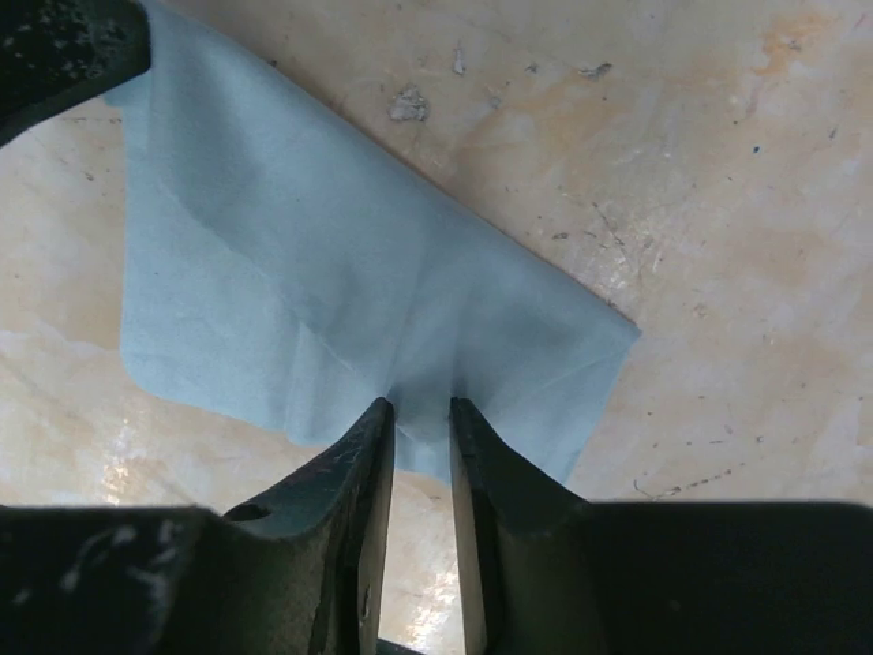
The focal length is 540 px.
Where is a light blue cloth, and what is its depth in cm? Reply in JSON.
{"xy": [307, 280], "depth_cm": 13.9}
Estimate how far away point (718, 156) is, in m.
0.124
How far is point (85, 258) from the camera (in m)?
0.143
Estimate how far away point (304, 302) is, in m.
0.142
